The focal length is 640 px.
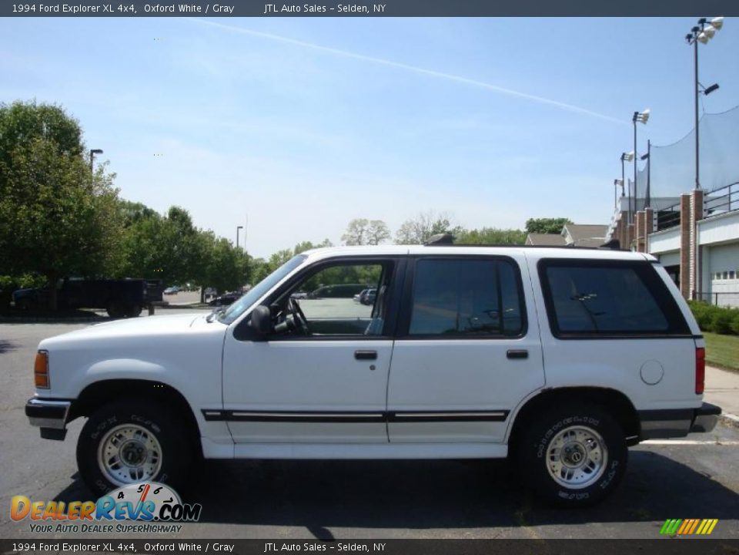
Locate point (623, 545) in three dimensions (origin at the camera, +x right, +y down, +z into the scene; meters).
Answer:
(1.77, 1.86, 4.49)

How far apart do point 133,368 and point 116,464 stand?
790 millimetres

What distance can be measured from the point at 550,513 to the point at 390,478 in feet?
4.87

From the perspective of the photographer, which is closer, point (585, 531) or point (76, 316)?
point (585, 531)

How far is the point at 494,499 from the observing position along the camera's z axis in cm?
539

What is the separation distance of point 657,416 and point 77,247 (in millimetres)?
27908

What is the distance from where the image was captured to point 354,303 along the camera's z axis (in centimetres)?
571

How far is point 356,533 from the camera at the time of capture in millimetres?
4594

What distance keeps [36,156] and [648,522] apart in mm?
30109

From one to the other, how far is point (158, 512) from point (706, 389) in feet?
29.5

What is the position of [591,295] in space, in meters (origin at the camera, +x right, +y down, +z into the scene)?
(1.82, 0.15, 5.29)

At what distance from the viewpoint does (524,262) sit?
5316 millimetres

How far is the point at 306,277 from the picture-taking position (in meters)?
5.26

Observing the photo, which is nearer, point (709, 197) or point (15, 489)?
point (15, 489)

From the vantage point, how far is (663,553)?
441 centimetres

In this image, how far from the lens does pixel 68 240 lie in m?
28.0

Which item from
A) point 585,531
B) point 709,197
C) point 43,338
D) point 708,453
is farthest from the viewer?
point 709,197

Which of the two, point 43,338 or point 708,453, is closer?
point 708,453

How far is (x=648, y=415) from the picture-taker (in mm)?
5117

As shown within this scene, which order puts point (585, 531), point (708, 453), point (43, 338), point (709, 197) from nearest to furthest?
point (585, 531) → point (708, 453) → point (43, 338) → point (709, 197)

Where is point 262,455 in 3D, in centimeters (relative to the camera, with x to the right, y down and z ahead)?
(-82, 136, 493)

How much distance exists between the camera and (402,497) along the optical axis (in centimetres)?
537

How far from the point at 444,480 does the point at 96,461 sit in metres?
2.96
